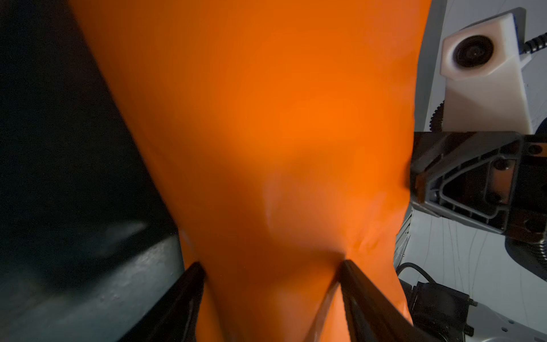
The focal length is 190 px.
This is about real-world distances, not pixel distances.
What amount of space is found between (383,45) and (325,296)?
0.104 metres

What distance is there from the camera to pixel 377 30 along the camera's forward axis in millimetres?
69

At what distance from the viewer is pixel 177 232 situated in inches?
4.27

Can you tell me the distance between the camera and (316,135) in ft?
0.204

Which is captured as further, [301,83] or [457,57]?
[457,57]

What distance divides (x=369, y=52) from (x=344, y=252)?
0.084 metres

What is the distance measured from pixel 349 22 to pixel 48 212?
12.7cm

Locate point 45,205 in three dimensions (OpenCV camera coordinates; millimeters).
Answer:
(-86, 15, 72)

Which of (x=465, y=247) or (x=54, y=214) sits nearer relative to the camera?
(x=54, y=214)

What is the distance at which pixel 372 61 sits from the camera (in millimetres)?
70

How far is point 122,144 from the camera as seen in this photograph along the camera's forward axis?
85 millimetres

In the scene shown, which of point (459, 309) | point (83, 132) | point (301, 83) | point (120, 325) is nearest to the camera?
point (301, 83)

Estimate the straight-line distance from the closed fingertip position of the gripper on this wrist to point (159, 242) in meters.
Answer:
0.061

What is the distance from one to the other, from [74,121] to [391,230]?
17.4cm

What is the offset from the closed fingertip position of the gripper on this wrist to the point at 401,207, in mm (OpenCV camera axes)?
(90, -24, 36)

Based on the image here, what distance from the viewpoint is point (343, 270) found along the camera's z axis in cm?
8.9

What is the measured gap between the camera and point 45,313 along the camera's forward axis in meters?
0.078

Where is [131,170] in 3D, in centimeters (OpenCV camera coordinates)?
(-6.5, 0.3, 8.9)

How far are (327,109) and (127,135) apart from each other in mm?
86

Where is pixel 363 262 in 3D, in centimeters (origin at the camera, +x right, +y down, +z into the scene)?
(5.3, 5.1, 10.7)

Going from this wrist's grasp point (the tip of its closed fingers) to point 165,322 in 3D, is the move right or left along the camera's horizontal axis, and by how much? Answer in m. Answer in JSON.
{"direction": "left", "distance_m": 0.034}

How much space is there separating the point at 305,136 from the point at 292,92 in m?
0.013

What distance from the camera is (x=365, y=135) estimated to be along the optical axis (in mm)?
77

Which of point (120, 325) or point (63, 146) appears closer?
point (63, 146)

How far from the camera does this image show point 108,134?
8.1cm

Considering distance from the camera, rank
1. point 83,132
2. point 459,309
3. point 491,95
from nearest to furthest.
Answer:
point 83,132 → point 491,95 → point 459,309

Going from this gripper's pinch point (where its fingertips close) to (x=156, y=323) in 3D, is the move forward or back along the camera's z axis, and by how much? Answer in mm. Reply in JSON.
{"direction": "back", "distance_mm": 34}
